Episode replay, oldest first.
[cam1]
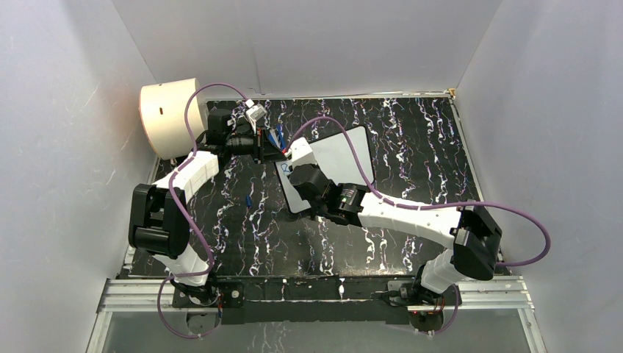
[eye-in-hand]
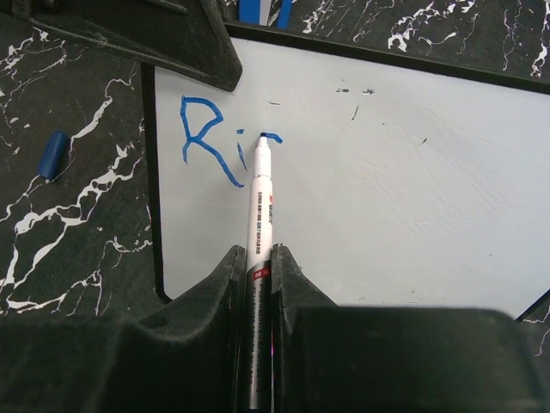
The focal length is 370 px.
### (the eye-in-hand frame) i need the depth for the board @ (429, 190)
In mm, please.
213 millimeters

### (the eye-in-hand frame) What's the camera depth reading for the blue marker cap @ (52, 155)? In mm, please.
310 millimeters

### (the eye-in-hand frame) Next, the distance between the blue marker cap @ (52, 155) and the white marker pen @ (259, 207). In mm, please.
240 millimeters

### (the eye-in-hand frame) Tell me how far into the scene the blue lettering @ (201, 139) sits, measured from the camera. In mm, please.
191 millimeters

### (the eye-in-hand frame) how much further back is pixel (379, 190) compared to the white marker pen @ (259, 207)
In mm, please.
59 millimeters

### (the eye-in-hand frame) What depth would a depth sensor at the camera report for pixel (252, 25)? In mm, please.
156 millimeters

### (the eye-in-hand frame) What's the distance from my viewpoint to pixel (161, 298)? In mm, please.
283 millimeters

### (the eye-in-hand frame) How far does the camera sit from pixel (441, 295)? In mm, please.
287 millimeters

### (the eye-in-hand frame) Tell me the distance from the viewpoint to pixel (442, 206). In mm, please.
222 millimeters

